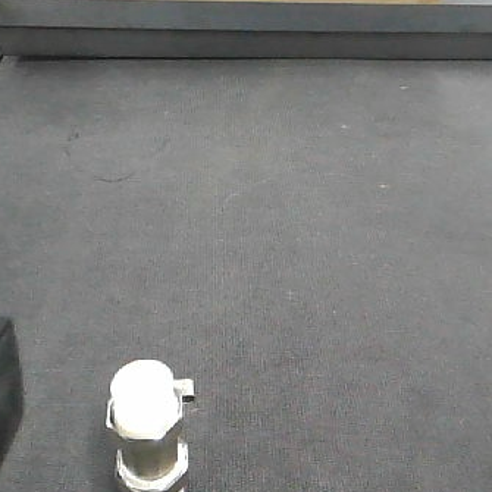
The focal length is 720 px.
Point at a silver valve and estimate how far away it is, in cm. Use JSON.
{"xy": [146, 395], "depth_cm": 36.9}
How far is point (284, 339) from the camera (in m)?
0.53
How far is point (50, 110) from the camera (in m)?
0.79
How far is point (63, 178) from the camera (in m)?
0.68
